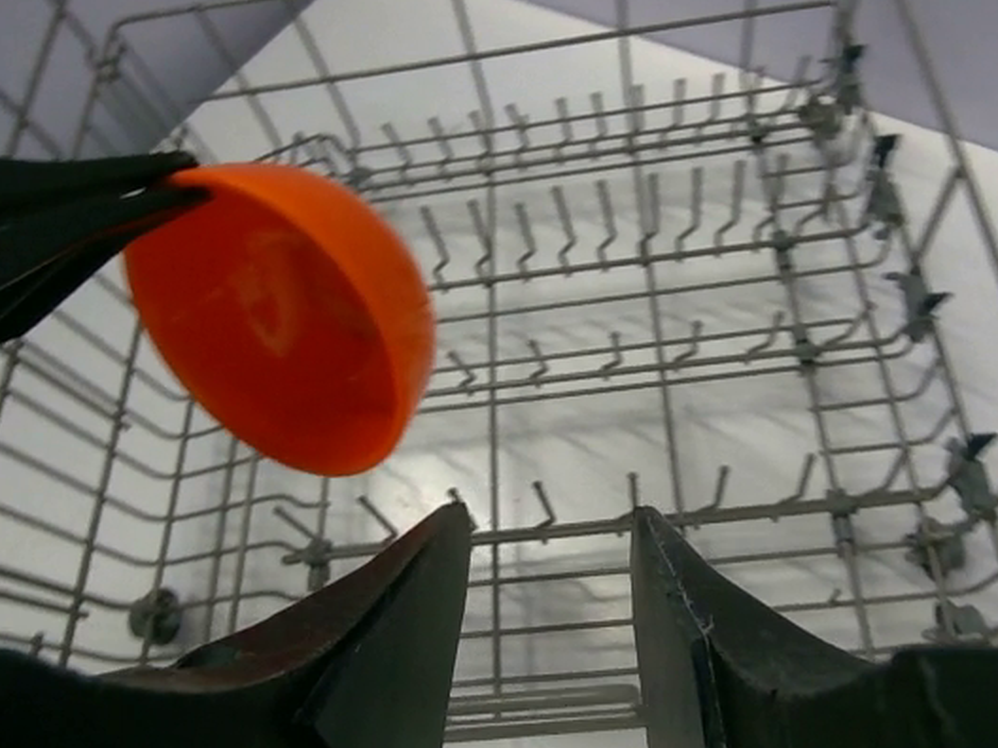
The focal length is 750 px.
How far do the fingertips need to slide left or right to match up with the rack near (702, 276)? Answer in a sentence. Measured sideways from the fingers, the position of the rack is 0.092 metres to the right.
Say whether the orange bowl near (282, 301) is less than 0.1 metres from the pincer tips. no
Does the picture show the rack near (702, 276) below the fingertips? No.
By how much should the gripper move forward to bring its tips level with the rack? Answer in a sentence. The approach depth from the fingertips to the rack is about 0.329 metres.
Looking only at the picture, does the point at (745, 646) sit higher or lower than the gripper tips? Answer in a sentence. The point at (745, 646) is lower in the picture.
